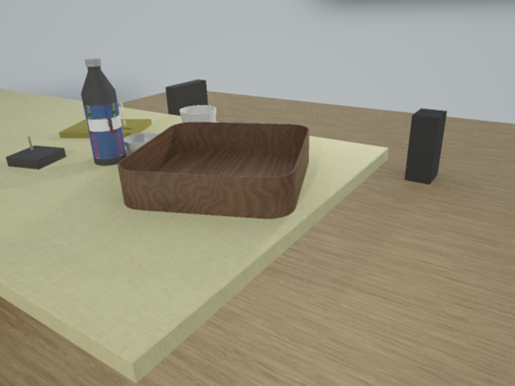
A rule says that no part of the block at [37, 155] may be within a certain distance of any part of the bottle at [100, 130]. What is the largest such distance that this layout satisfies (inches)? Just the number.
3.3
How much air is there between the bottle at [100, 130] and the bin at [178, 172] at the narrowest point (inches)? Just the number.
3.8
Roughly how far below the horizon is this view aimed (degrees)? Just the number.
24
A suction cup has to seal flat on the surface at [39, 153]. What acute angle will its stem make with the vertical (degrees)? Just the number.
1
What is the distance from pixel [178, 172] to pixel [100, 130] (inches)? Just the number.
7.4
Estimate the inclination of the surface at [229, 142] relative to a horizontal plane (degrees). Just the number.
90
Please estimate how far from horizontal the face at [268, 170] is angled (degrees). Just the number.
0
